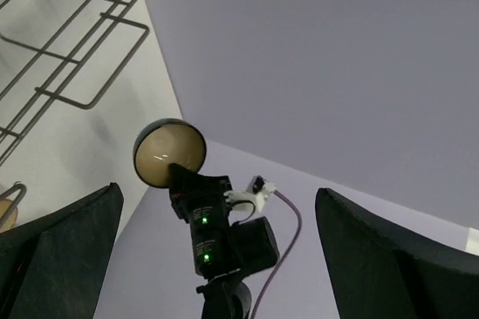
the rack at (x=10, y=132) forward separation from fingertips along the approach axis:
16 cm
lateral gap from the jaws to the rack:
left 23 cm
